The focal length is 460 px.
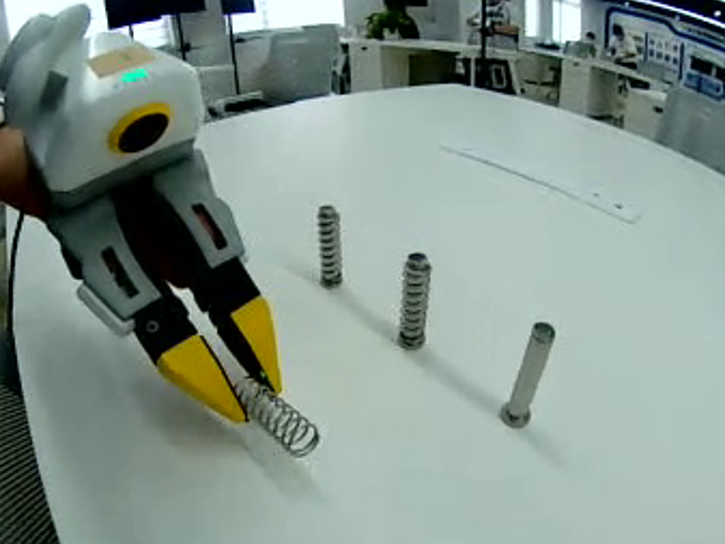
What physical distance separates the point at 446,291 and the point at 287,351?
0.413ft

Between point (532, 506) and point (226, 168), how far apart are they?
53.7 centimetres

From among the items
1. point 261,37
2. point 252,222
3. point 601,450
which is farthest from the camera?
point 261,37

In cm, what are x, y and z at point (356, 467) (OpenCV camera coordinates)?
(-0.2, 9.1, 19.9)

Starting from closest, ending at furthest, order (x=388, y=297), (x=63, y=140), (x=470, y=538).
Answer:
(x=63, y=140), (x=470, y=538), (x=388, y=297)

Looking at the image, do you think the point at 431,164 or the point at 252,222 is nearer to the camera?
the point at 252,222

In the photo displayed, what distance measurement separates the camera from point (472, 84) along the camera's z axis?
12.144ft

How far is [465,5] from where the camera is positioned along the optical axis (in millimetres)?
4079

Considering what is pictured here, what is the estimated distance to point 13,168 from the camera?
17.5 centimetres

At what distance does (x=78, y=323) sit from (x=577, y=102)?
553.7 centimetres

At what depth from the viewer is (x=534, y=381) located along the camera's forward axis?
207 mm

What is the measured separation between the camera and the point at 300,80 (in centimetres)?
251.7

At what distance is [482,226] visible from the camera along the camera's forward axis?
1.382 feet

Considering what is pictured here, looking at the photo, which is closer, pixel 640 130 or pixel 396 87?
pixel 640 130

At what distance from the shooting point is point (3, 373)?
0.914 feet

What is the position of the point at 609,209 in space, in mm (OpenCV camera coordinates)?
(296, -85, 484)

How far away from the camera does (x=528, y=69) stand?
5.210 metres

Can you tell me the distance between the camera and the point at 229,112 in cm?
231.0

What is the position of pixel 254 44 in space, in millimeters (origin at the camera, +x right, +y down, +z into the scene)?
(-1060, -2532, 4419)

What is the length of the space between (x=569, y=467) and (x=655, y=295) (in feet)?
0.712

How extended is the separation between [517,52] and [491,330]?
416.1 centimetres

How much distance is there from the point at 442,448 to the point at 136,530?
15.2cm

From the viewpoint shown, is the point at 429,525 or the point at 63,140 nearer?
the point at 63,140
